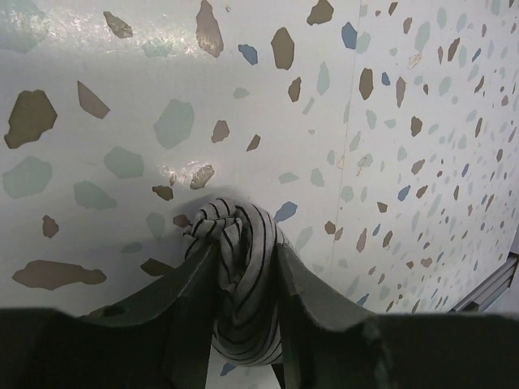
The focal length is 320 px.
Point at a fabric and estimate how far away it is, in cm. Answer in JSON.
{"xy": [246, 331], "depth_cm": 13.0}
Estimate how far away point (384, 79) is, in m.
0.209
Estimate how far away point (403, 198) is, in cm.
27.2
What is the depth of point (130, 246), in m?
0.137
